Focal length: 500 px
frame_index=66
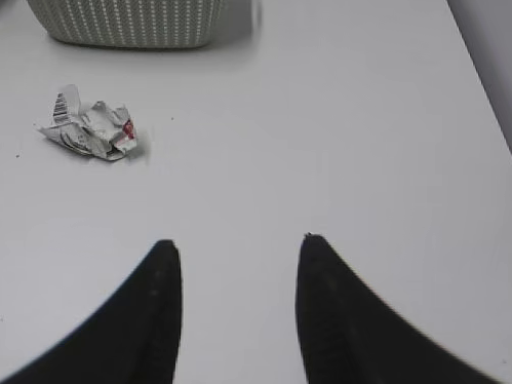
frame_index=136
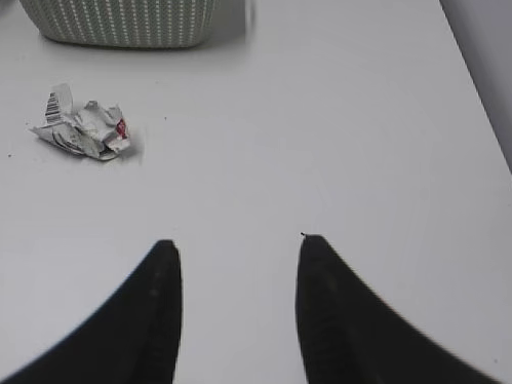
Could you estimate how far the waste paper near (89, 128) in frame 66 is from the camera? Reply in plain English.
The waste paper near (89, 128) in frame 66 lies at roughly 41.0 cm from the camera.
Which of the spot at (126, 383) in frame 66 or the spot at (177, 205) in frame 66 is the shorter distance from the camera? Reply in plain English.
Weighing the spot at (126, 383) in frame 66 against the spot at (177, 205) in frame 66 for camera distance, the nearer is the spot at (126, 383) in frame 66.
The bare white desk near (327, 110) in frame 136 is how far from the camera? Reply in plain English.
The camera sees the bare white desk near (327, 110) in frame 136 at a depth of 46.9 cm.
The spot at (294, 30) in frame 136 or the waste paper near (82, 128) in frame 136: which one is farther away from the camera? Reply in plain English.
Between the spot at (294, 30) in frame 136 and the waste paper near (82, 128) in frame 136, the greater distance from the camera belongs to the spot at (294, 30) in frame 136.
